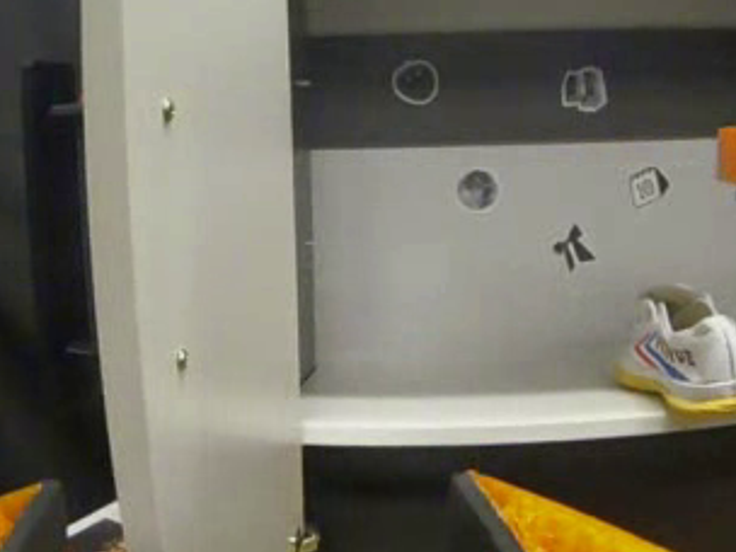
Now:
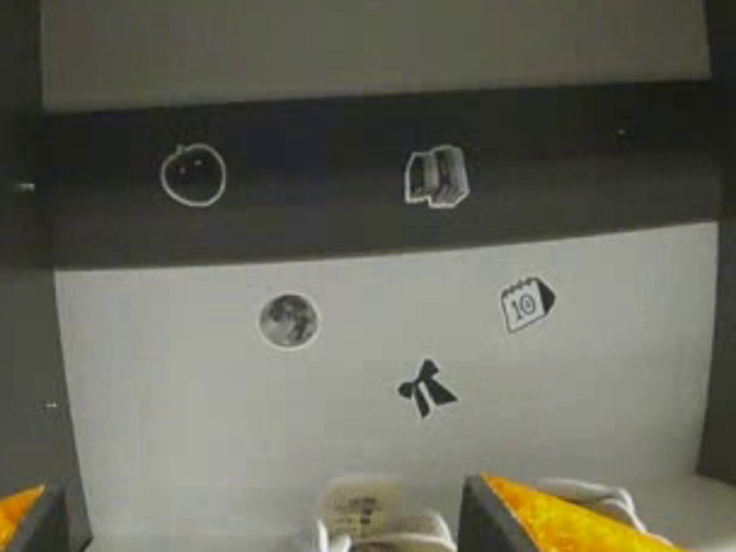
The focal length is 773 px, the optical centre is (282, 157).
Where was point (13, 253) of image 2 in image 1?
hidden
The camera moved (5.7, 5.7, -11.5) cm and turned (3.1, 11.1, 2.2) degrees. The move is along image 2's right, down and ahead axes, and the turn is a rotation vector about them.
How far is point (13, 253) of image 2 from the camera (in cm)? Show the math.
In image 1: hidden, so can't triangulate
Depth by eye ≈ 42.3 cm
